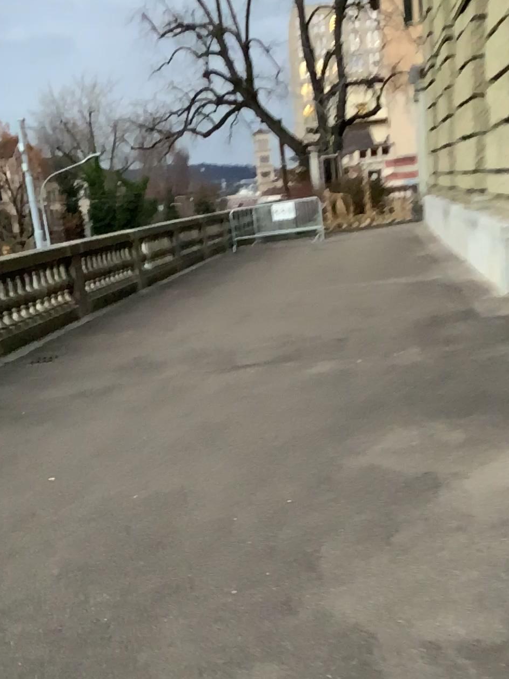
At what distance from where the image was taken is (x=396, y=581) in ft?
9.85

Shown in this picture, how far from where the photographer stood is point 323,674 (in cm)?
249

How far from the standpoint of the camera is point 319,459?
4.37m

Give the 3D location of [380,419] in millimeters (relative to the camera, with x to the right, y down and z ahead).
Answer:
(717, 456, 4861)

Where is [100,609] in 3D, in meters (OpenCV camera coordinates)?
(-0.56, 0.98, 3.07)

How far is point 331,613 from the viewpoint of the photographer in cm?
283

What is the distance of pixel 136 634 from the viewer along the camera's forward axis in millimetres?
2853

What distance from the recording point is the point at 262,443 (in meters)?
4.76

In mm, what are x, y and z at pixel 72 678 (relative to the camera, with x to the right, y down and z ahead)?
(-571, 1062, 2625)

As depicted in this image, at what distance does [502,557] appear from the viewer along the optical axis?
3066 millimetres

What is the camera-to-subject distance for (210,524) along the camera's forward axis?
147 inches

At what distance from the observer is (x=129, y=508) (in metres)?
4.06
